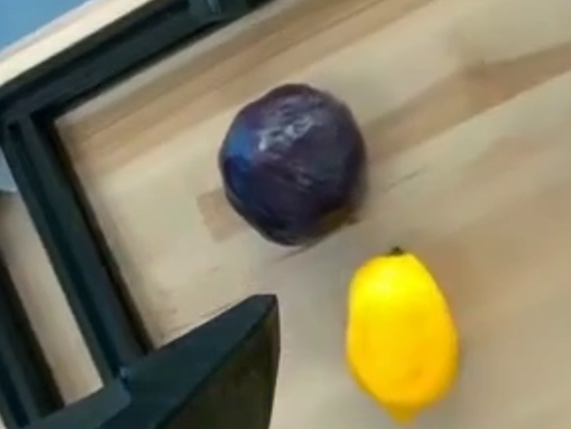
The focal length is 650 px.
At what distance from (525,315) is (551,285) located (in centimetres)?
1.8

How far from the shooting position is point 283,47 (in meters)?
0.317

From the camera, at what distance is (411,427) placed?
0.967 feet

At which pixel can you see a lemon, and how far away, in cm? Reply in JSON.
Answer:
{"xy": [401, 331], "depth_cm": 25.8}

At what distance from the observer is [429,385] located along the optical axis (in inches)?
10.08

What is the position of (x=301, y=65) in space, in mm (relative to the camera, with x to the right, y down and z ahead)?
(9, -71, 314)

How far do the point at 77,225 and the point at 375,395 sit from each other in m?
0.163

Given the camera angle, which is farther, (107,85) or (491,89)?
(107,85)

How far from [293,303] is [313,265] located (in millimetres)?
21

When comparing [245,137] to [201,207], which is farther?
[201,207]

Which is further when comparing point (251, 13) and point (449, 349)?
point (251, 13)

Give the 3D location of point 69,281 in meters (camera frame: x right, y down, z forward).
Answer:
(-0.099, 0.031, 0.323)

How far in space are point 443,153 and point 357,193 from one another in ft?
0.177

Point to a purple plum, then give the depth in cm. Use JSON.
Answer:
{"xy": [291, 167], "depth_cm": 26.2}

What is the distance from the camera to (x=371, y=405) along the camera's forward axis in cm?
30.0

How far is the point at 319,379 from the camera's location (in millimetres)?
307

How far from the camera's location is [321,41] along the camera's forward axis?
0.312 m

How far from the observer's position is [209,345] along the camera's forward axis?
8.6cm

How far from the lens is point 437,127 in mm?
295
